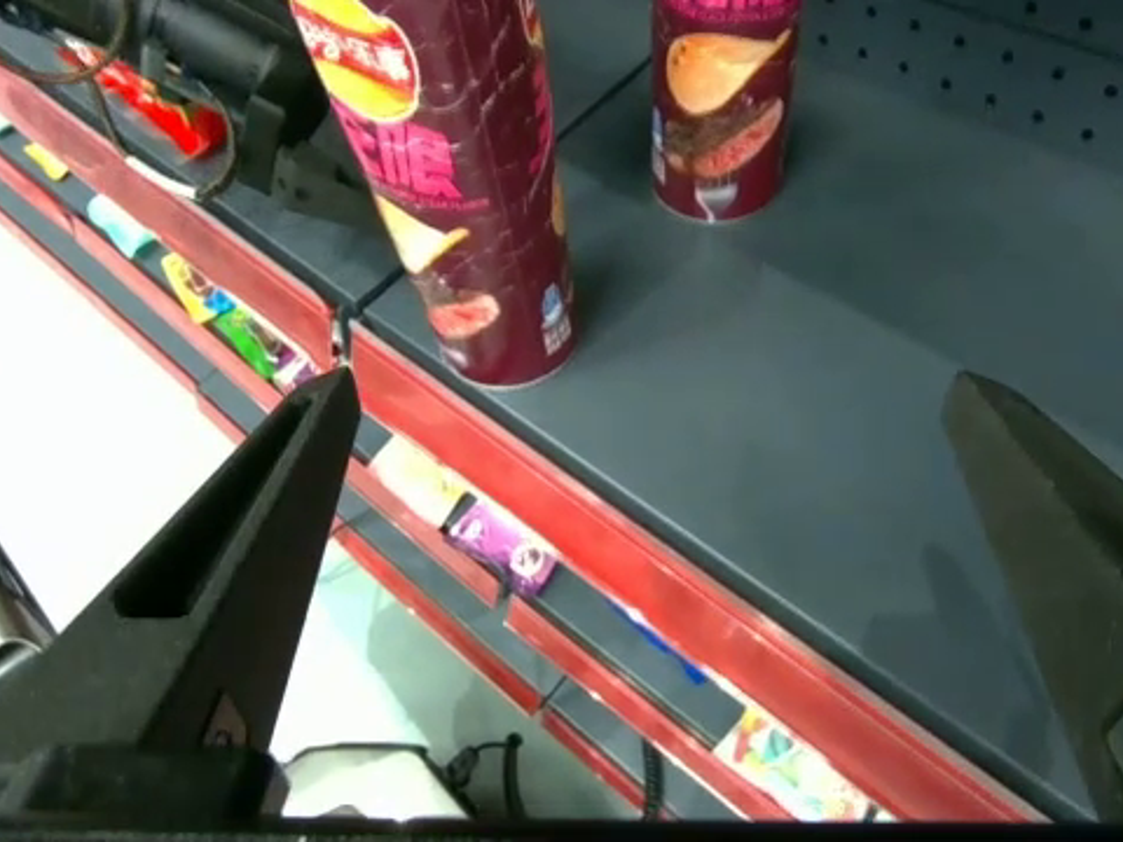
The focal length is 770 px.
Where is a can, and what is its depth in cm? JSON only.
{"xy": [433, 73], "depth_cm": 20.7}
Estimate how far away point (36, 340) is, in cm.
157.8
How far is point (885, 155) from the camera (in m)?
0.402
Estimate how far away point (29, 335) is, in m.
1.586
